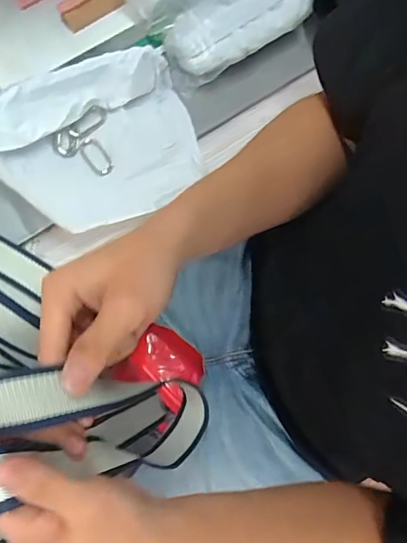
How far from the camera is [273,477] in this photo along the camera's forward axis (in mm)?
518

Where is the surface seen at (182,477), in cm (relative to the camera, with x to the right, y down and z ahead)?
(-2.5, 24.3, 50.9)

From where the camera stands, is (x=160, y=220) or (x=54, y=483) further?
(x=160, y=220)

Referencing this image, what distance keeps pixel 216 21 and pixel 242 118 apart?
97 mm

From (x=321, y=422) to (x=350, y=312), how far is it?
0.424ft

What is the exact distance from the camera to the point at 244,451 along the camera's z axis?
52.8cm

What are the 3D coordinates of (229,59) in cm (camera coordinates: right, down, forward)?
(2.5, -22.3, 51.7)

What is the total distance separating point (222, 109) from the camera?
0.524 m

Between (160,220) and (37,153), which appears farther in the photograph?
(37,153)

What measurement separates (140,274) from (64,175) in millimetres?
222

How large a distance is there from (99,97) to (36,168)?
0.317 ft

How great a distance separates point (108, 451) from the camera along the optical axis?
13.82 inches

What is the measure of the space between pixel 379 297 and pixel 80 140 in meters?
0.365

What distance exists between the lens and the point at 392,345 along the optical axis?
328 mm

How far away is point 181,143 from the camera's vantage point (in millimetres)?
498

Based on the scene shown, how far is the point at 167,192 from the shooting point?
18.20 inches

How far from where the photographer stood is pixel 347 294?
0.520 meters

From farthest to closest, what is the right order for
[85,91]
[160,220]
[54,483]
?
[85,91]
[160,220]
[54,483]

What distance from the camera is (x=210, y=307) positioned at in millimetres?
559

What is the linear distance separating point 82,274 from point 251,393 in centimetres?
29.7

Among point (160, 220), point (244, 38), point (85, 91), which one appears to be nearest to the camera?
point (160, 220)

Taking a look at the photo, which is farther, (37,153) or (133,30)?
(133,30)

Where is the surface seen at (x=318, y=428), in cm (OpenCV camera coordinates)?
(13.2, 18.3, 51.7)
